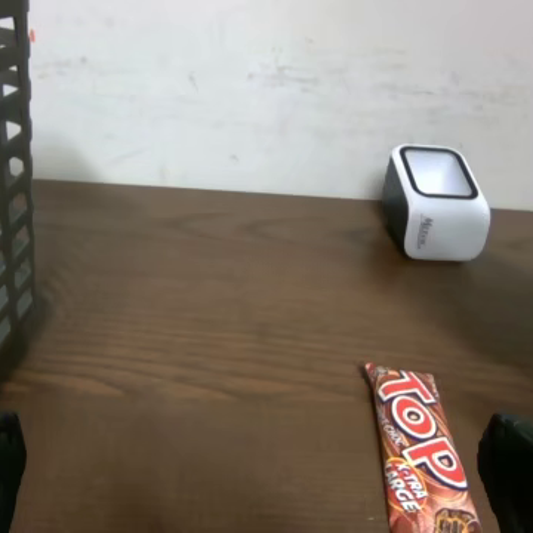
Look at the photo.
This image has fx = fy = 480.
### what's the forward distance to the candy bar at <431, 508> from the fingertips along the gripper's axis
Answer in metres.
The candy bar at <431, 508> is 0.099 metres ahead.

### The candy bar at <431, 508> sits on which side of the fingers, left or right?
My answer: right.

